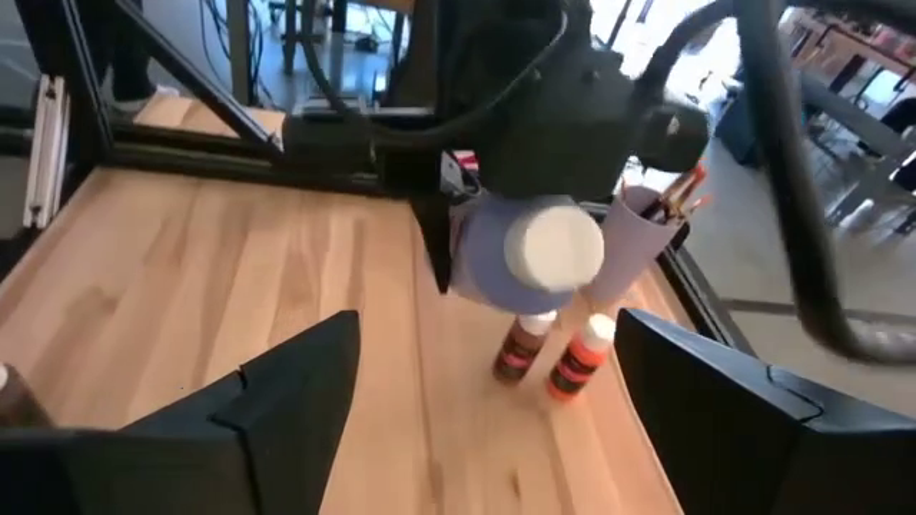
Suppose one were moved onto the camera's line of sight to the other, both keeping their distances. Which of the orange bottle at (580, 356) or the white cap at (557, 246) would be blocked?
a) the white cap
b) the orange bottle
b

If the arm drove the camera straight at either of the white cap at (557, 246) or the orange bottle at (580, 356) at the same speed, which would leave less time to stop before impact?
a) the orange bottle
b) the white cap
b

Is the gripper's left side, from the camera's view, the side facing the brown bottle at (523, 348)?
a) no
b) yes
a

